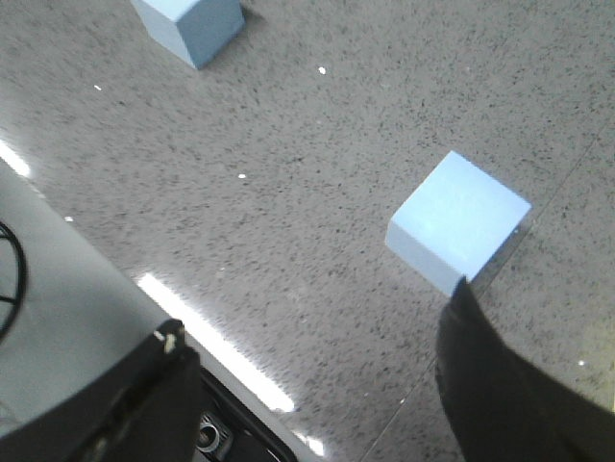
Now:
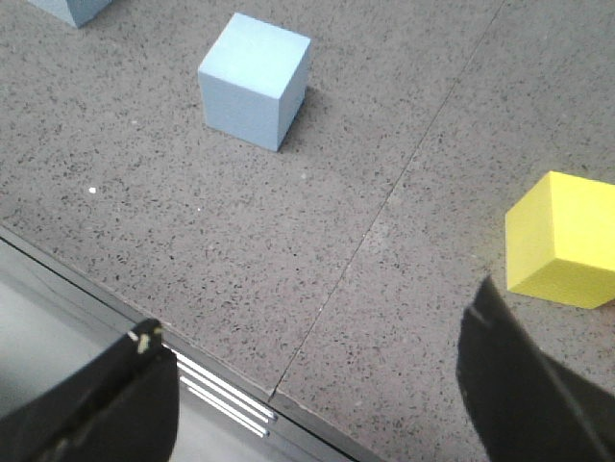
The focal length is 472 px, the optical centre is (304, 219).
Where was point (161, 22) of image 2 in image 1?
[276, 62]
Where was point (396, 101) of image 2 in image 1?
[520, 163]
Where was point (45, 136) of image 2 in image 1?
[164, 188]
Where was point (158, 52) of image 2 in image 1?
[270, 97]
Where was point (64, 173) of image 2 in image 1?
[179, 228]
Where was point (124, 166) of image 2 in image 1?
[231, 224]
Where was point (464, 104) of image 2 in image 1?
[604, 170]
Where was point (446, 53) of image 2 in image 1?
[591, 101]
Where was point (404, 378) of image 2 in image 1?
out of view
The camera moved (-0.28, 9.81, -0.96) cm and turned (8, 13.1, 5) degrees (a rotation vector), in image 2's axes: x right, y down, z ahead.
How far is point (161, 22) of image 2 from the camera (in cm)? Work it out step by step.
In image 1: (276, 62)
Lens distortion: small
With the camera's turn undone = (276, 62) rotated by (-8, -13.1, -5) degrees = (156, 135)
Parallax in y = 135 − 22 = 113 px
Pixels from centre = 135 − 219 = -84 px
Depth = (focal length × move down − pixels from centre × move ahead) ÷ parallax = (472 × 9.81 − (-84) × (-0.96)) ÷ 113 = (4630.32 − 80.64) ÷ 113 = 4549.68 ÷ 113 = 40.3 cm
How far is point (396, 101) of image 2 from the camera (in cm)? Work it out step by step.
In image 1: (520, 163)
Lens distortion: small
With the camera's turn undone = (520, 163) rotated by (-8, -13.1, -5) degrees = (396, 218)
Parallax in y = 218 − 101 = 117 px
Pixels from centre = 218 − 219 = -1 px
Depth = (focal length × move down − pixels from centre × move ahead) ÷ parallax = (472 × 9.81 − (-1) × (-0.96)) ÷ 117 = (4630.32 − 0.96) ÷ 117 = 4629.36 ÷ 117 = 39.6 cm
